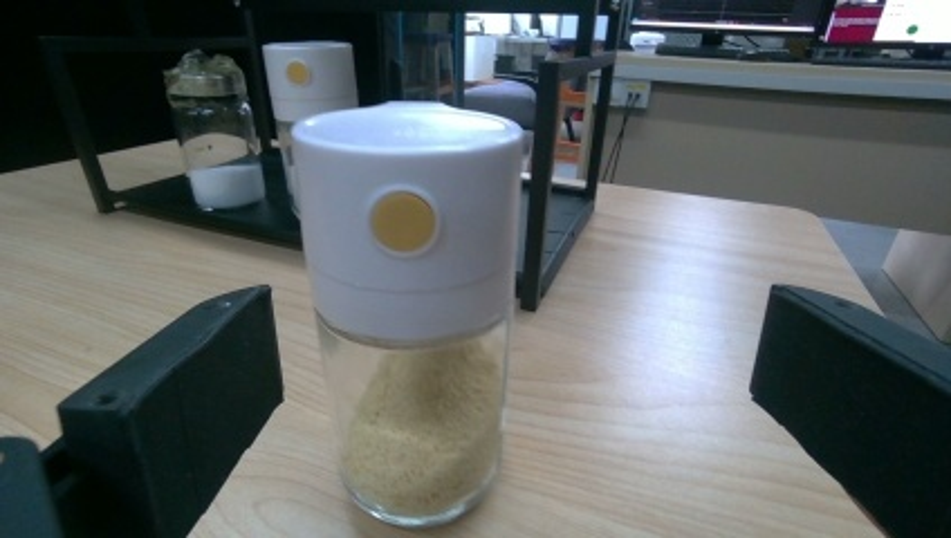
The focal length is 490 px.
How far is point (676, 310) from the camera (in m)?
0.301
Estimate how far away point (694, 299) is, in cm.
31.3
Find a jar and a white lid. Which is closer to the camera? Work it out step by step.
Jar: at (207, 93), depth ≈ 36.4 cm
White lid: at (407, 164), depth ≈ 10.3 cm
Compare the depths: 10.3 < 36.4
Closer: white lid
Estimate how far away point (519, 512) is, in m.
0.173
